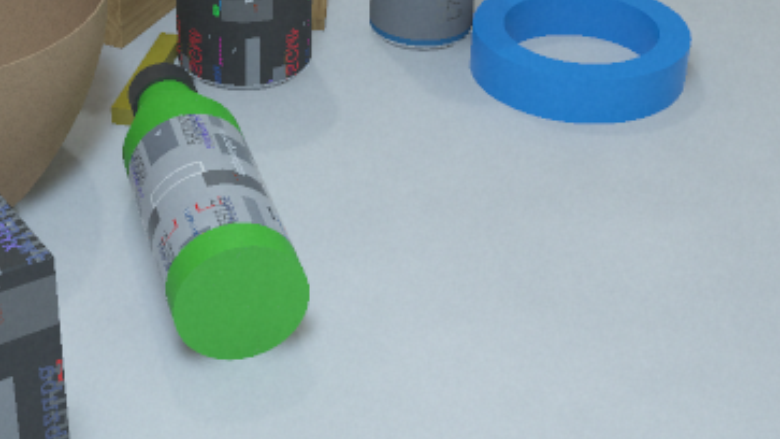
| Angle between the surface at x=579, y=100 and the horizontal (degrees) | 90 |
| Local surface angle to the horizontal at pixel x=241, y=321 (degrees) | 90 |
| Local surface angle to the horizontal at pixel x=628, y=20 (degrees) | 89 |
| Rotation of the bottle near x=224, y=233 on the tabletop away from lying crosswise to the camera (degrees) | 73 |
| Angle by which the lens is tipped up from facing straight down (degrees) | 56 |
